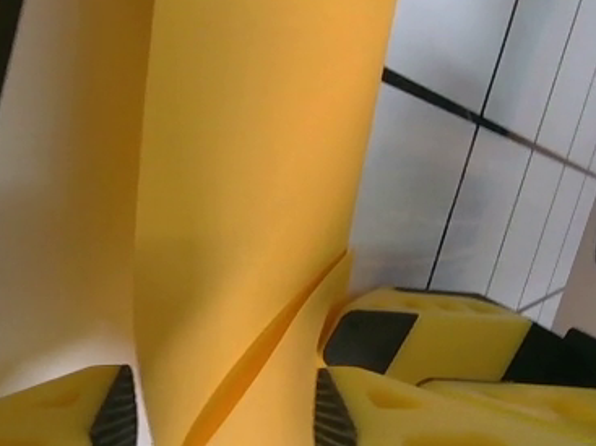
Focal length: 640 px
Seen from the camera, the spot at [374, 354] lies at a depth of 17.5 cm.
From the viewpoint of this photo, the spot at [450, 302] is 19.8 cm away.
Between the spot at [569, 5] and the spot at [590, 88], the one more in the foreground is the spot at [569, 5].
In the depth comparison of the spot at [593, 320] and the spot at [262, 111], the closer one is the spot at [262, 111].
